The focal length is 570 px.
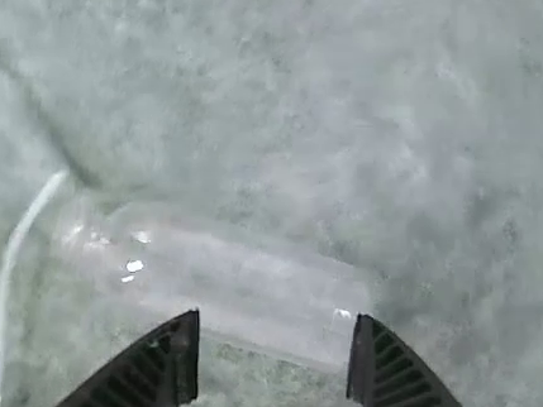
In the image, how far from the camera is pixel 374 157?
242 mm

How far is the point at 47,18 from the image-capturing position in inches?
8.35

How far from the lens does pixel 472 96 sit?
0.249m

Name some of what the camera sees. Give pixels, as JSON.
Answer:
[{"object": "uncapped clear bottle", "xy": [215, 279]}]

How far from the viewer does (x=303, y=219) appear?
0.781 feet

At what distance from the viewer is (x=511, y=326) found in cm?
26.3

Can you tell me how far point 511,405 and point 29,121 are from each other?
244mm

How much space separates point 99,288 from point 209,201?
5.5 centimetres

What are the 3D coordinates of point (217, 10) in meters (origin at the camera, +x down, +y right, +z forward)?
(-0.074, -0.021, 0.224)

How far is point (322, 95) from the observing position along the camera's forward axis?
23.5 cm

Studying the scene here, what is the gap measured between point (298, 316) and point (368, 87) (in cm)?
10.0

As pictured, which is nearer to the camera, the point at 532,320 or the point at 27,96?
the point at 27,96

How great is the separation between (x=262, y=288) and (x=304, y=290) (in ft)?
0.059

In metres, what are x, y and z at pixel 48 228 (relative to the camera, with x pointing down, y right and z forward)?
(0.009, -0.085, 0.217)

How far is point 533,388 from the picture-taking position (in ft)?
0.878

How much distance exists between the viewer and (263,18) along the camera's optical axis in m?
0.228
